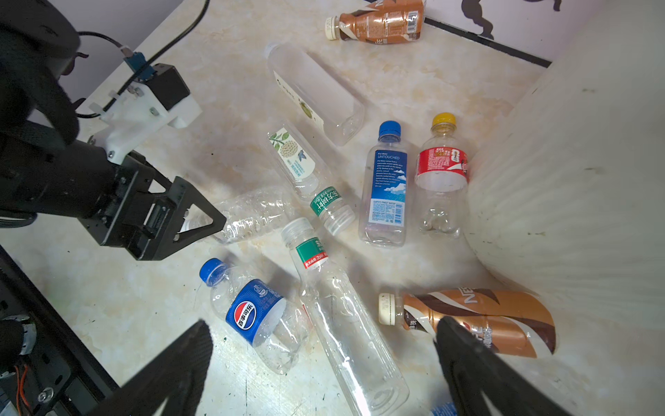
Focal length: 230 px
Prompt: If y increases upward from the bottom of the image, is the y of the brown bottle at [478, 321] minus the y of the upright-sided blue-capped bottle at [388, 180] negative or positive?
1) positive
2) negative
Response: 2

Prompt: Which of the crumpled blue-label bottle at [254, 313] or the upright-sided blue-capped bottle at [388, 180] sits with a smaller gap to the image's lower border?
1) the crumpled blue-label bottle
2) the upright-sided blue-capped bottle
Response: 1

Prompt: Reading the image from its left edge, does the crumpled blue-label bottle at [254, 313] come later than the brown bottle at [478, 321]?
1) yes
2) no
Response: 2

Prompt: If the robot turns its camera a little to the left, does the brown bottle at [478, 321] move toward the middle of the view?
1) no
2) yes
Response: 1

